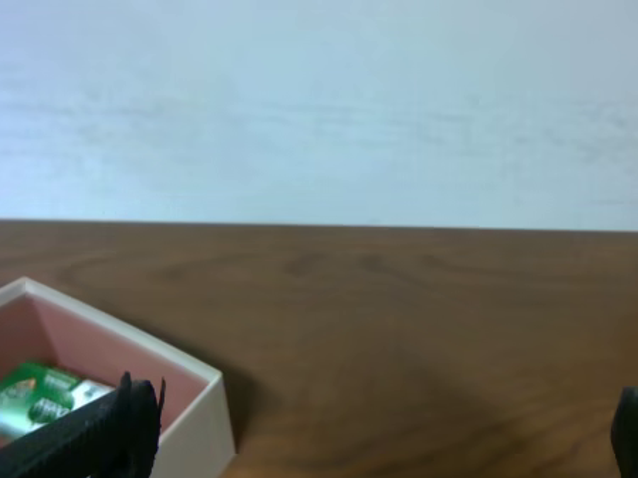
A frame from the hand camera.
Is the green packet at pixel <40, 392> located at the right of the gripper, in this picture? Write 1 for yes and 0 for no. 0
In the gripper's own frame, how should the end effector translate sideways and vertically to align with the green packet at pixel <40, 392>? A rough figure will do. Left: 26 cm, down: 16 cm.
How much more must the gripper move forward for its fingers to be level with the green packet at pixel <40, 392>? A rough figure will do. About 19 cm.
